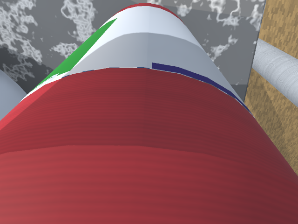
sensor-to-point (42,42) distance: 4.3 in
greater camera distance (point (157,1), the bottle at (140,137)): Point (157,1)
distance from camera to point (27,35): 4.2 in
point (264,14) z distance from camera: 31.8 in
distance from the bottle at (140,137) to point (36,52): 5.2 in
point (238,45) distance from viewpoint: 4.3 in
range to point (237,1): 3.7 in
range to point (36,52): 4.4 in
